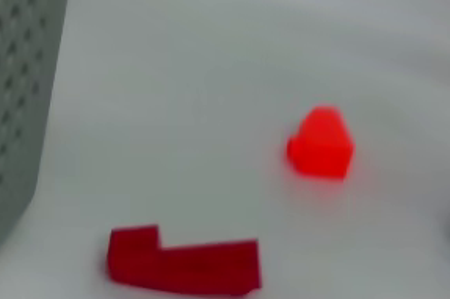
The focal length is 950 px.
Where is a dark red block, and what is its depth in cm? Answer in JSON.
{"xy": [221, 270], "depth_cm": 29.9}
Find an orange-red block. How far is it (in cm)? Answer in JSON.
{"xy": [320, 149], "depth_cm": 37.2}
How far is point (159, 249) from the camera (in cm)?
30.5
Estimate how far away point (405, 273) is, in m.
0.332
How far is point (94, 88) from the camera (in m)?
0.412
